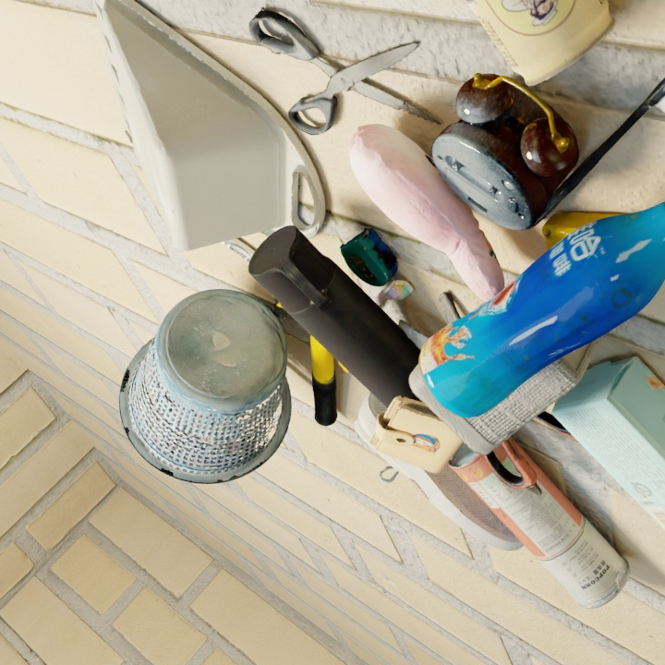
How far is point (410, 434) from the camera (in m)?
0.830
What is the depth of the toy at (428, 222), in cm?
61.5
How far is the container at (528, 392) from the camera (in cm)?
65.9
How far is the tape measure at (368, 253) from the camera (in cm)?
78.9
